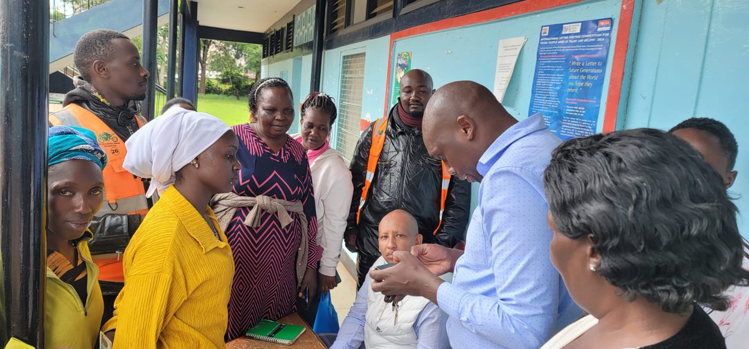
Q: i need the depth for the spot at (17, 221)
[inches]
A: About 47.0 in
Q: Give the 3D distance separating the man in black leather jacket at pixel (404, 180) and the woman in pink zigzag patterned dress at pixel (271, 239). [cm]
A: About 72.1 cm
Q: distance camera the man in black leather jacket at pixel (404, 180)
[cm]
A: About 255.8 cm
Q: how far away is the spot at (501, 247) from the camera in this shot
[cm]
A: About 127.6 cm
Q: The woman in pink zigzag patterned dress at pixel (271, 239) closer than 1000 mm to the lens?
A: No
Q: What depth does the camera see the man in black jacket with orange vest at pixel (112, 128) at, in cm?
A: About 207.9 cm
